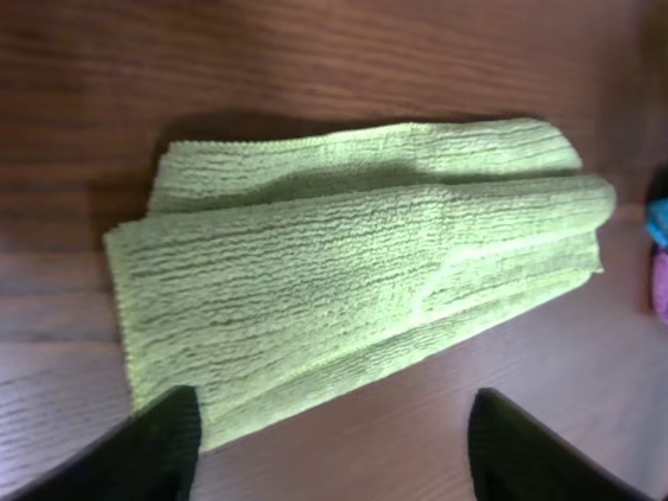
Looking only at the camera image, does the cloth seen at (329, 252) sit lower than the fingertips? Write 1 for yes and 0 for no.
0.

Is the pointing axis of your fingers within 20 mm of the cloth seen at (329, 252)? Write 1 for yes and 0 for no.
1

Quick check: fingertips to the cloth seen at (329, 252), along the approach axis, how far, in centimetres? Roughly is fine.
Roughly 9 cm.

